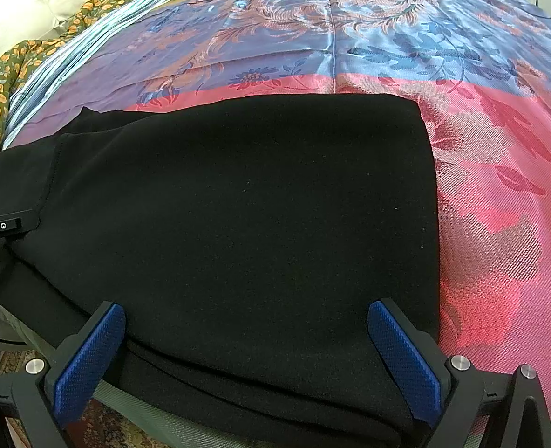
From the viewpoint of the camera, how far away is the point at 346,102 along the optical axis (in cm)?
14.2

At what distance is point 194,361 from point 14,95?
88.5 centimetres

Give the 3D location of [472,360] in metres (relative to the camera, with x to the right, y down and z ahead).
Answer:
(0.084, 0.056, 0.089)

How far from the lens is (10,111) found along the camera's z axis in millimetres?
477

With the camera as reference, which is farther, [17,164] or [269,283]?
[17,164]

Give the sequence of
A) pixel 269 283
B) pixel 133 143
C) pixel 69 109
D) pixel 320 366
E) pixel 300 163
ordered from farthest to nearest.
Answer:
pixel 69 109
pixel 133 143
pixel 300 163
pixel 269 283
pixel 320 366

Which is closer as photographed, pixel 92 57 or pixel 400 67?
pixel 400 67

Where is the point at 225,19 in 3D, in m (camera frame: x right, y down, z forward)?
(-0.080, -0.366, 0.414)

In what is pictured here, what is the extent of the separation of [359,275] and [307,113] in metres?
0.09

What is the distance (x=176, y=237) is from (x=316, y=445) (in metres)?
0.11

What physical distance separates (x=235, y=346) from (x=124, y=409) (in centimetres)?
7.9

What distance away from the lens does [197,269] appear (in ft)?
0.40

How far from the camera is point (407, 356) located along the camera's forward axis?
7.6 centimetres

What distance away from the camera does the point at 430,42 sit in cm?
23.5

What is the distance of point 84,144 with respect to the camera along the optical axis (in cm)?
19.4

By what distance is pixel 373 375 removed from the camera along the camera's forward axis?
3.40 inches

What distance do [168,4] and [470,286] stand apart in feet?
3.55

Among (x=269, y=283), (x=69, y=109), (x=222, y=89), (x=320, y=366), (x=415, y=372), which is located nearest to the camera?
(x=415, y=372)

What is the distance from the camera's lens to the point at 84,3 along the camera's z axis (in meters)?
0.77

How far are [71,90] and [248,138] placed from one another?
55.2cm

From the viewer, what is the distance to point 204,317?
0.359ft

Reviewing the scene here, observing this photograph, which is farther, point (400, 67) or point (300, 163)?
point (400, 67)

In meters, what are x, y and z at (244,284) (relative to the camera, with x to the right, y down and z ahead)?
(-0.013, 0.025, 0.117)
